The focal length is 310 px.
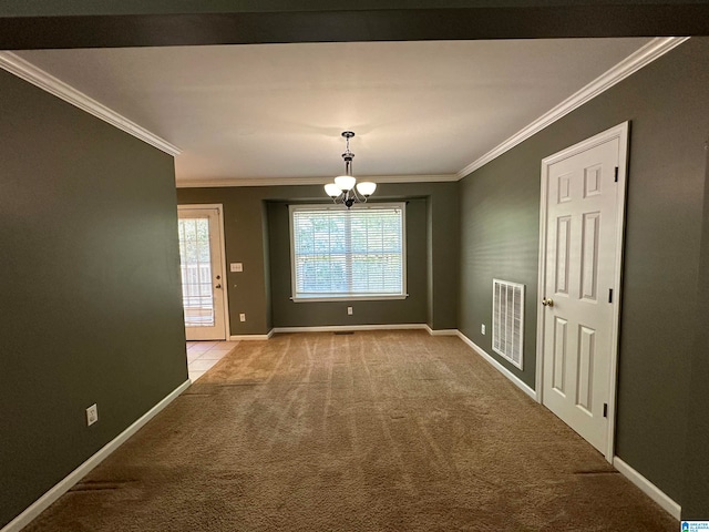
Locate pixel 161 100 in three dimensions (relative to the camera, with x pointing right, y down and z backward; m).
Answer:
(-1.31, -1.13, -2.13)

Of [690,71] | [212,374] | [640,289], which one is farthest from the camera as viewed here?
[212,374]

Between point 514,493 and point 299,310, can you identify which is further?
point 299,310

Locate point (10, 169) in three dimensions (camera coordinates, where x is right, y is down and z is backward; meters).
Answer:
(-1.79, -0.51, -1.63)

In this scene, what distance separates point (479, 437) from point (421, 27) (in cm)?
252

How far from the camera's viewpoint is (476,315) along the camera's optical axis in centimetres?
423

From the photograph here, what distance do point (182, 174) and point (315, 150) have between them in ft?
7.32

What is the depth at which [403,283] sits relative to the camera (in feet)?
17.7

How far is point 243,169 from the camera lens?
4090mm

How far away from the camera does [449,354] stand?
13.6 feet

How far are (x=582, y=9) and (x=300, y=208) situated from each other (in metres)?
4.54

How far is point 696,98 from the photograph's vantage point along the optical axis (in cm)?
148

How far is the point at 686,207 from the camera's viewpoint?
1.53m

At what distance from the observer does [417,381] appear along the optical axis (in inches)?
130

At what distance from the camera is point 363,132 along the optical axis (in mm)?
2799

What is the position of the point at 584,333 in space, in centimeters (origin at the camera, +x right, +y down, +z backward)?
(164, 48, -224)

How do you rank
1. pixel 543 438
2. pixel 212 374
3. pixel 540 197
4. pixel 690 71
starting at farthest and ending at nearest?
pixel 212 374 > pixel 540 197 > pixel 543 438 > pixel 690 71

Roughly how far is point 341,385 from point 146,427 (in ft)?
5.66

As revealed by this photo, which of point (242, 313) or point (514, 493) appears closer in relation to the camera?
point (514, 493)

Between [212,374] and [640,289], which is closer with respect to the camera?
[640,289]

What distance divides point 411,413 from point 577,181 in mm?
2222

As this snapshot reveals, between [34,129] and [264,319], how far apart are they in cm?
361

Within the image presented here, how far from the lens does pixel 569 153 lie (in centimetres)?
233
